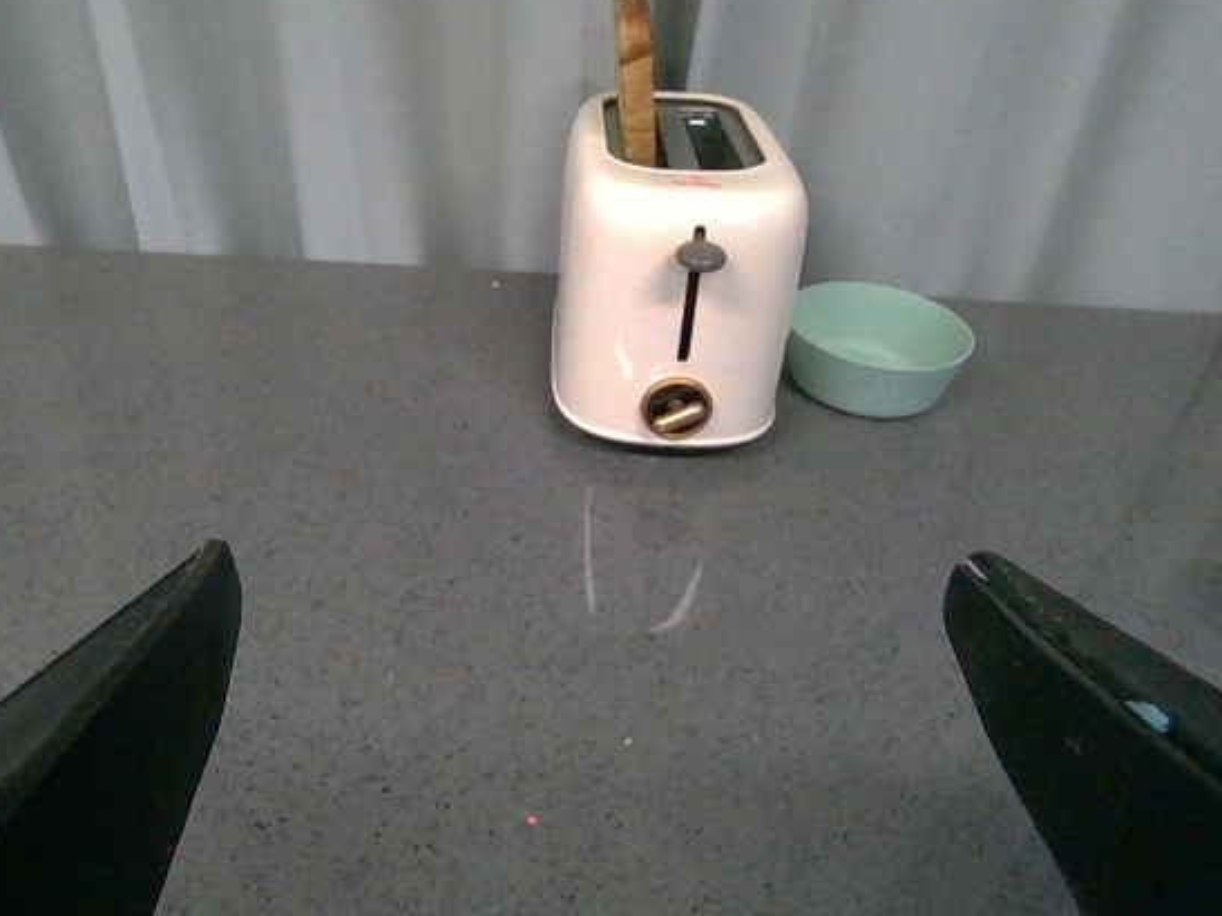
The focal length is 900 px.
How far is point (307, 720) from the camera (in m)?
0.367
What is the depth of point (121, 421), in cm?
55.4
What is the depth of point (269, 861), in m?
0.316
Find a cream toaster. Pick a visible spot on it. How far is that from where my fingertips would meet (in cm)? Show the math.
Where the fingertips would meet: pixel (584, 580), depth ≈ 10.2 cm
Cream toaster: pixel (682, 251), depth ≈ 43.2 cm
Forward = object depth - fingertip depth = 43.2 - 10.2 = 33.0 cm
Right of the fingertips ≈ 7.6 cm
Down from the fingertips ≈ -8.9 cm
Straight-line distance = sqrt(forward^2 + right^2 + down^2) = sqrt(33.0^2 + 7.6^2 + (-8.9)^2) = 35.0 cm
